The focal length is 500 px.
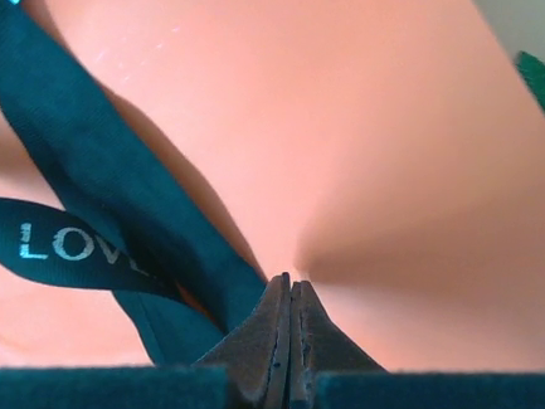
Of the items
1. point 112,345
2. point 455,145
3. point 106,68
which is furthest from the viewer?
point 112,345

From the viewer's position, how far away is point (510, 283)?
12.7 centimetres

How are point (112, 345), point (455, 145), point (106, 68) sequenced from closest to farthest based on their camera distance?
1. point (455, 145)
2. point (106, 68)
3. point (112, 345)

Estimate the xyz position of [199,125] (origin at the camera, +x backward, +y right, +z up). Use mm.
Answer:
(-135, -19, 21)

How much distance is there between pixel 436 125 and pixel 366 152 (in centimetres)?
1.8

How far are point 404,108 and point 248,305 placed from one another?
80 mm

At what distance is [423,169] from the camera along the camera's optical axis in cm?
12.1

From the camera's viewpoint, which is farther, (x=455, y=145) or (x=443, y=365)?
(x=443, y=365)

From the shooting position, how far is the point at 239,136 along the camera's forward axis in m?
0.13

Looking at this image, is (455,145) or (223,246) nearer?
(455,145)

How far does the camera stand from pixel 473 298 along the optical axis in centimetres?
13.4

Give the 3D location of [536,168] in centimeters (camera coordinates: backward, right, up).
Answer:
(-11.1, 6.1, 0.8)

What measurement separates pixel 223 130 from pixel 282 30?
0.102ft

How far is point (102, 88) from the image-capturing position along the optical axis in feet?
0.46

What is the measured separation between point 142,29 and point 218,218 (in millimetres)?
55

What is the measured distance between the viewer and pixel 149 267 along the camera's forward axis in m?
0.16

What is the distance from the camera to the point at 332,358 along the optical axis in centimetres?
8.4

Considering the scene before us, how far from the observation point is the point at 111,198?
151 mm

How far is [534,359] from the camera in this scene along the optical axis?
0.447ft

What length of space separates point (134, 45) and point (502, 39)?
4.16 inches

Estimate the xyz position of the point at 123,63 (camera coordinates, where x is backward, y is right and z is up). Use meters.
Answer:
(-0.134, -0.039, 0.037)

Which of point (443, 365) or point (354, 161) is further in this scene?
point (443, 365)

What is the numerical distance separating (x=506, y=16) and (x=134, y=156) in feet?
0.38
